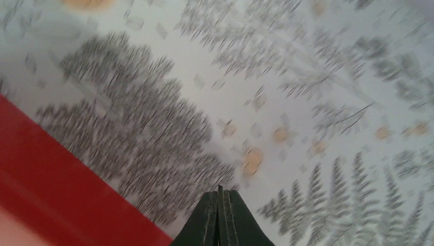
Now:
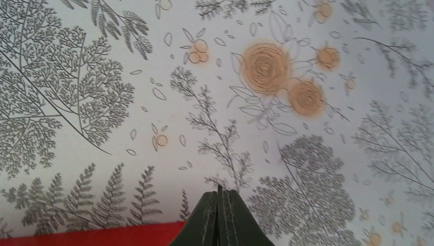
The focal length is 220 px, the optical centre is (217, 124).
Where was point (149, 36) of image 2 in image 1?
out of view
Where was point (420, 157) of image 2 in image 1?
[288, 38]
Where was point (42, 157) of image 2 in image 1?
out of view
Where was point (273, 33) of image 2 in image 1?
out of view
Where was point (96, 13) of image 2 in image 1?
out of view
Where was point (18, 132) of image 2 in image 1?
out of view
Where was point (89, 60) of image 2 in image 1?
out of view
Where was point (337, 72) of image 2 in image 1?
out of view
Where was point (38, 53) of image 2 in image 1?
out of view
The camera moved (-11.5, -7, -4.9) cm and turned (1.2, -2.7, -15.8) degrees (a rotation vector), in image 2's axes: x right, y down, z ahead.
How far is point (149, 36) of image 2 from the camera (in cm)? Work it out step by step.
Same point in image 1: out of view, so can't triangulate
Depth by eye: about 14.9 cm
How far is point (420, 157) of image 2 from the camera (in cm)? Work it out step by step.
Same point in image 1: (288, 38)
Lens distortion: small
Corrected for the turn = (288, 38) rotated by (-1.2, 2.7, 15.8) degrees = (319, 66)
Shift in x = 319 - 420 = -101 px
Pixels from centre = 319 - 217 = 102 px
Depth = (focal length * move right - pixels from centre * move ahead) / shift = (220 * (-11.5) - 102 * (-4.9)) / (-101) = (-2530 - (-499.8)) / (-101) = -2030.2 / (-101) = 20.1 cm
